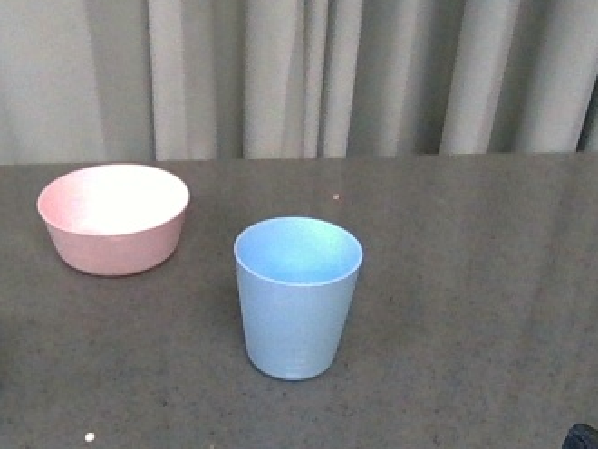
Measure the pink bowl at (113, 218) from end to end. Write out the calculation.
Real size ≈ 11.1 cm
Opposite edges: (44, 220), (182, 220)
Size in the image = 182 − 44 = 138 px
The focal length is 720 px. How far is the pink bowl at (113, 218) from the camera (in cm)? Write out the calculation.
Depth = focal length × real size ÷ size in the image = 720 × 11.1 ÷ 138 = 57.9 cm
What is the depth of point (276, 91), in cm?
69.4
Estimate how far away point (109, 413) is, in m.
0.43
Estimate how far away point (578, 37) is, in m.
0.67
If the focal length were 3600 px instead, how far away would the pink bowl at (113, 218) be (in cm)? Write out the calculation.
Depth = focal length × real size ÷ size in the image = 3600 × 11.1 ÷ 138 = 289.6 cm
